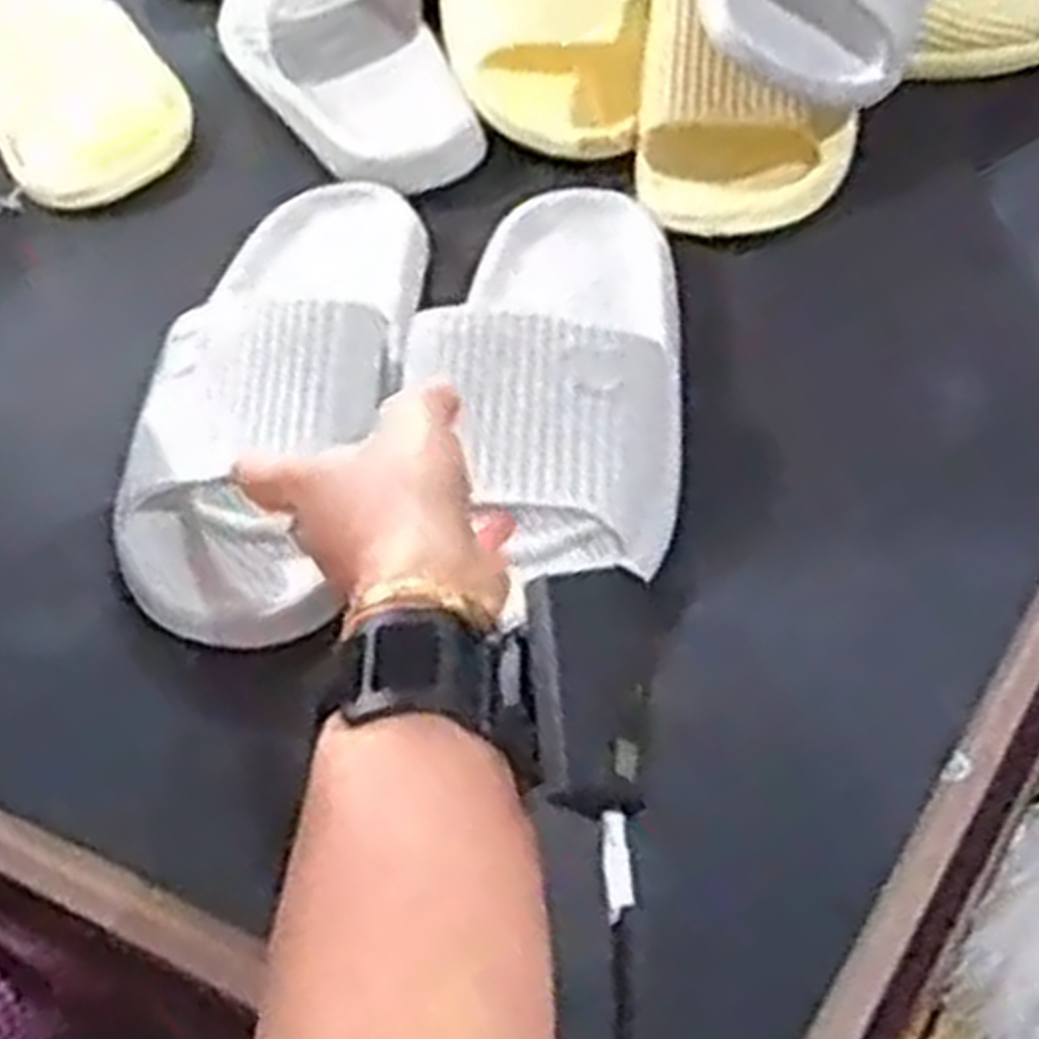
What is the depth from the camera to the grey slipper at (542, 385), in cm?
67.5
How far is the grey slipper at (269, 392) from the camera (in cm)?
68.1
